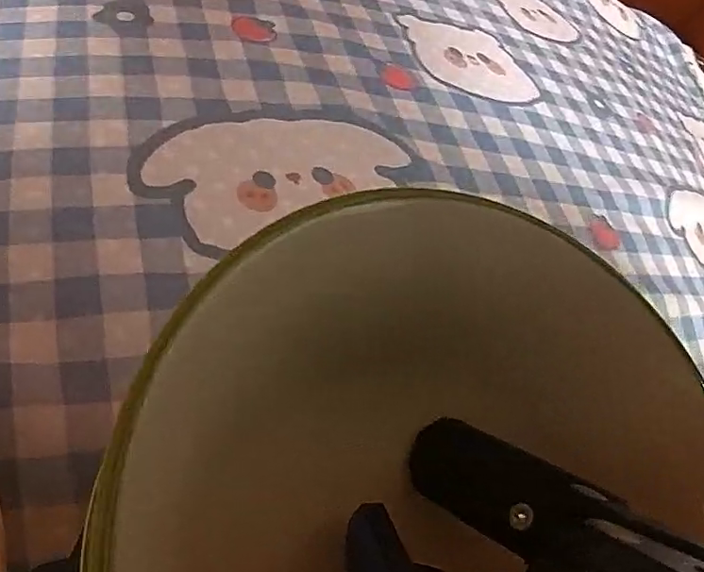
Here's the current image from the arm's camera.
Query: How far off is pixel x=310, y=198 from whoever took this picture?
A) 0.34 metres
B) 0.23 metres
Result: B
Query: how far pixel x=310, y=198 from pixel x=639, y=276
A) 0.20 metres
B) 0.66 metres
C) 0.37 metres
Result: A
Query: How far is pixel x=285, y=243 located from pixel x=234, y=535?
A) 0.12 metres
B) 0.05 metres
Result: B
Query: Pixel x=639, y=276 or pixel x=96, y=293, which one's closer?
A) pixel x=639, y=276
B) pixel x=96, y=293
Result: B
